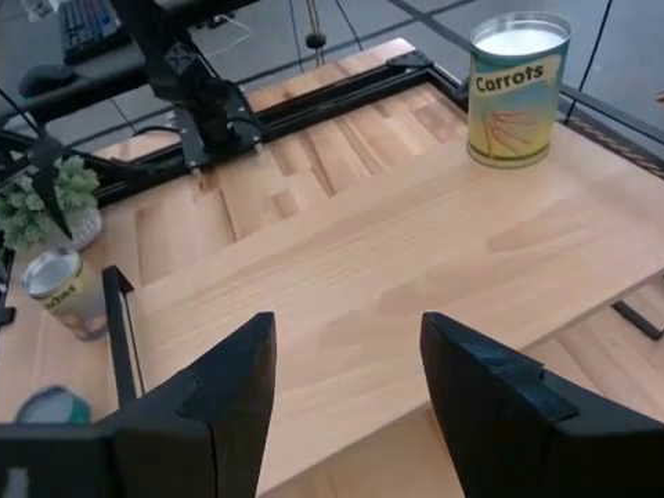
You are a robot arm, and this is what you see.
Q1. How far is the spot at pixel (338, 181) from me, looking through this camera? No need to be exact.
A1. The depth is 65 centimeters.

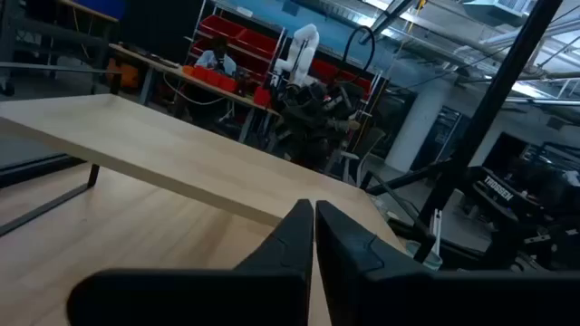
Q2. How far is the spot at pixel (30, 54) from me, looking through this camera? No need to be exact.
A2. The depth is 316 centimeters.

